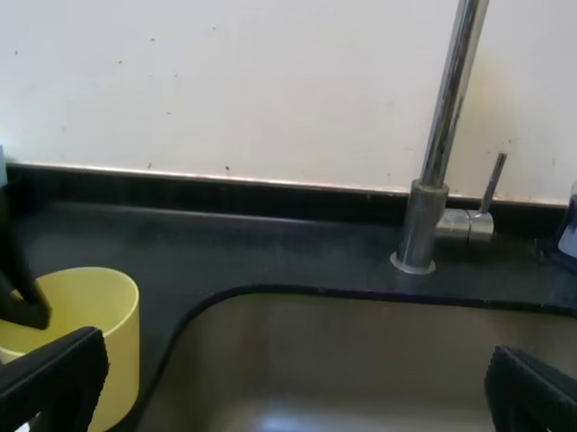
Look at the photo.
forward gap from the gripper tips along the tool axis to the faucet at <442, 144> (cm) = 30.2
left/right shift for the faucet at <442, 144> (cm) = 12.1 right
